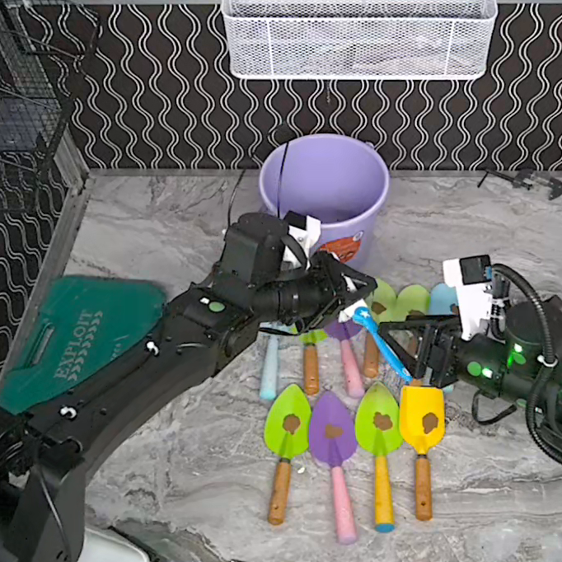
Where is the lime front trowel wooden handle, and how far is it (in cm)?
(288, 422), 90.5 cm
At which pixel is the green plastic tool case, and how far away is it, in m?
(81, 311), 0.969 m
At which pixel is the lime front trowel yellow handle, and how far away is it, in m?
(377, 419), 0.907 m
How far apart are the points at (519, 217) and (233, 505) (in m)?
0.71
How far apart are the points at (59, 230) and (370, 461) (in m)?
0.76
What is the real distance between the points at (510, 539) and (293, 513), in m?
0.29
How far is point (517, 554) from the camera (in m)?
0.80
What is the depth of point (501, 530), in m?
0.82
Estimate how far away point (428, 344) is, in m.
0.66
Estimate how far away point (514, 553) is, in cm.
80.3
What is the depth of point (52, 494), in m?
0.42
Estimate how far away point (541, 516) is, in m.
0.83
